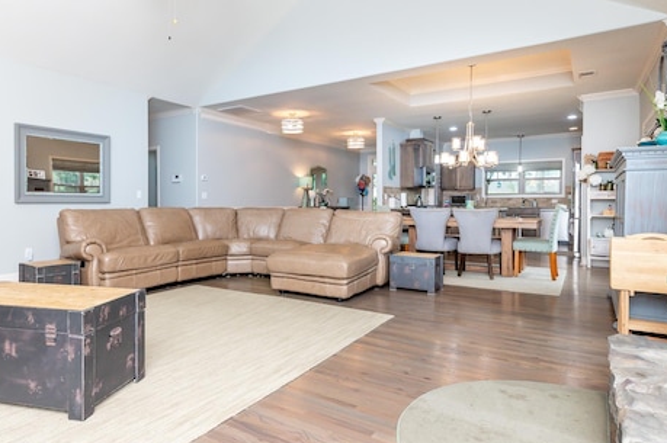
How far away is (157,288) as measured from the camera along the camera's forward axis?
500 cm

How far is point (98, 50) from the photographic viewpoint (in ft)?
17.4

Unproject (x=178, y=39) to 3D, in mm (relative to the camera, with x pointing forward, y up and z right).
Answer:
(5817, 2604, -2235)

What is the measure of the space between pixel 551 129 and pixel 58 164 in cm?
1001

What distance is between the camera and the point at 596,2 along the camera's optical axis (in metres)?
4.45

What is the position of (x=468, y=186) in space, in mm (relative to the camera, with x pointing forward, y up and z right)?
(11293, 918, 3392)

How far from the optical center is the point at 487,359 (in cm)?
294

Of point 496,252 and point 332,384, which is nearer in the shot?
point 332,384

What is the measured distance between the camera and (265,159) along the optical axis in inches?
376

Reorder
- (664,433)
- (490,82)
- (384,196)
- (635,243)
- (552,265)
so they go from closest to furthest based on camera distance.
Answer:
(664,433)
(635,243)
(552,265)
(490,82)
(384,196)

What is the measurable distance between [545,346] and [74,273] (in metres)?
4.37

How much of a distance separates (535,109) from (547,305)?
16.1 feet

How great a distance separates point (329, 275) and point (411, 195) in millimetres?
6654

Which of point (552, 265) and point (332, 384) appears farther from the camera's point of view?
point (552, 265)

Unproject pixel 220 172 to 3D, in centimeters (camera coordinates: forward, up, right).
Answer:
(822, 99, -226)

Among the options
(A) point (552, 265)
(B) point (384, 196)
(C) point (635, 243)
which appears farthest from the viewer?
(B) point (384, 196)

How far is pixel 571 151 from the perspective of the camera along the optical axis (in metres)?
10.7

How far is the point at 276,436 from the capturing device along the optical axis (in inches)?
74.0

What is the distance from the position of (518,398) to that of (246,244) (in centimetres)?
425

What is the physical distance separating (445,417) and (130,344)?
1.66 m

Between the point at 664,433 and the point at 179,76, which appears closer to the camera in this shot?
the point at 664,433

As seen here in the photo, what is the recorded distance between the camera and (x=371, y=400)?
89.1 inches

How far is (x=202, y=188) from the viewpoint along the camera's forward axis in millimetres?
7786
